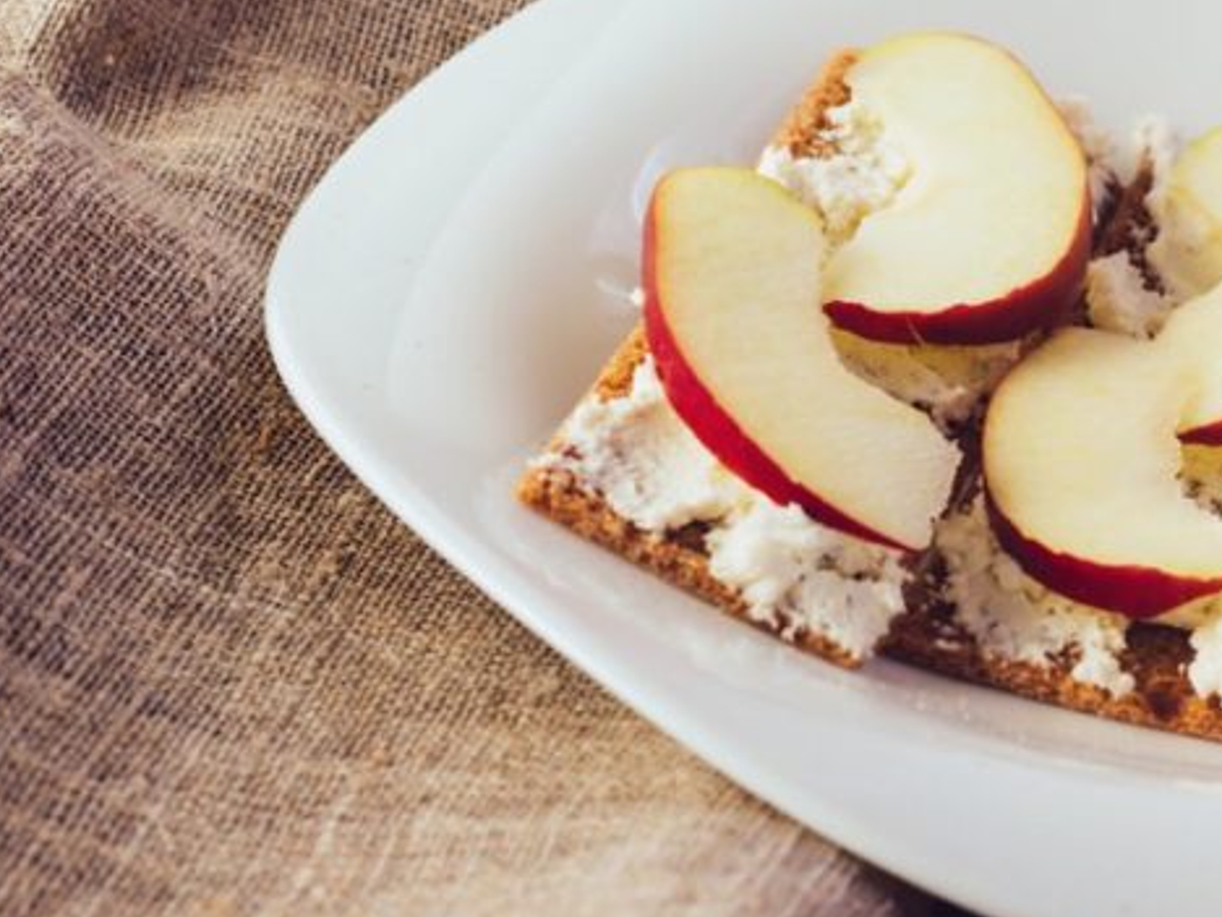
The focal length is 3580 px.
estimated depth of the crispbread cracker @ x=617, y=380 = 0.58 m
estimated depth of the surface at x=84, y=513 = 0.58 m
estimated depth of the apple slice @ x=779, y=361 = 0.56 m
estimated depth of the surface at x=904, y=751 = 0.53 m
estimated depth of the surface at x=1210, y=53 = 0.69 m
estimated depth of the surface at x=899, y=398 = 0.58 m
